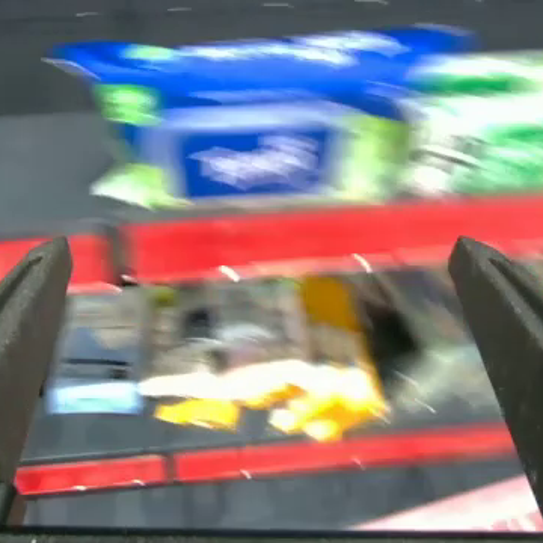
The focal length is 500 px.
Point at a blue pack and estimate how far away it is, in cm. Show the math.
Pixel: (249, 118)
Edge pixels: (258, 40), (266, 195)
Size in the image = sqrt((266 - 258)^2 + (195 - 40)^2) = 155 px
Real size ≈ 8.6 cm
Distance from the camera = focal length * real size / size in the image = 500 * 8.6 / 155 = 27.7 cm
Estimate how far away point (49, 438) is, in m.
0.652
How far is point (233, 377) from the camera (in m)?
0.645
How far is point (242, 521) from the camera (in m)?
0.783
